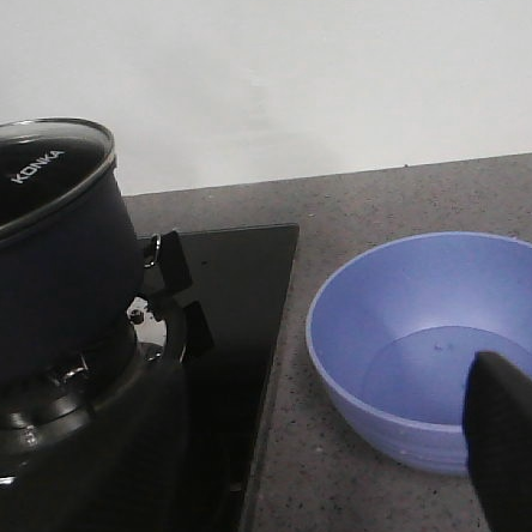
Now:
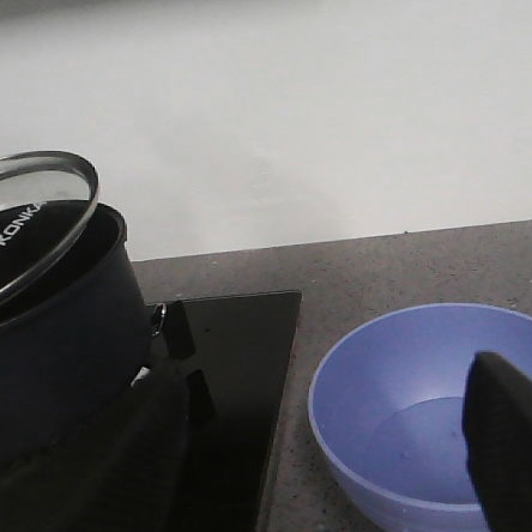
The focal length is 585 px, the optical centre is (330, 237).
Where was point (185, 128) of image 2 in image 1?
[176, 55]
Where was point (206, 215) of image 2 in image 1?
[201, 147]
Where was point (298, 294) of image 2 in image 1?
[296, 227]
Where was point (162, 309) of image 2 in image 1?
[157, 240]
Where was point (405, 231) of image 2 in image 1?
[405, 165]
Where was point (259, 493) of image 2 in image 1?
[258, 418]
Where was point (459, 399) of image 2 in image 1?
[458, 328]
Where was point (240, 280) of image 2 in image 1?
[236, 214]
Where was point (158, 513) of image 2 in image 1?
on the gripper
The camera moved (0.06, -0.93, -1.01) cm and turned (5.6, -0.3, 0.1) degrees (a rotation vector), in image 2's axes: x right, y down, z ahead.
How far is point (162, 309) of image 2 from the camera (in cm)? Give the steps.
Match in image 1: (157, 240)
Lens distortion: small
Without the rotation = (157, 240) rotated by (-5.6, 0.3, -0.1) degrees = (159, 298)
Shift in y = 298 − 309 = -11 px
Pixels from centre = 298 − 237 = 61 px
Depth = (focal length × move down − pixels from centre × move ahead) ÷ shift = (585 × (-0.93) − 61 × (-1.01)) ÷ (-11) = (-544.05 − (-61.61)) ÷ (-11) = -482.44 ÷ (-11) = 43.9 cm
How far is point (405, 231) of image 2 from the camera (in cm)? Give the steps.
Match in image 1: (405, 165)
Lens distortion: small
Without the rotation = (405, 165) rotated by (-5.6, 0.3, -0.1) degrees = (407, 222)
Shift in y = 222 − 231 = -9 px, too small to triangulate
Depth ≈ 62.4 cm
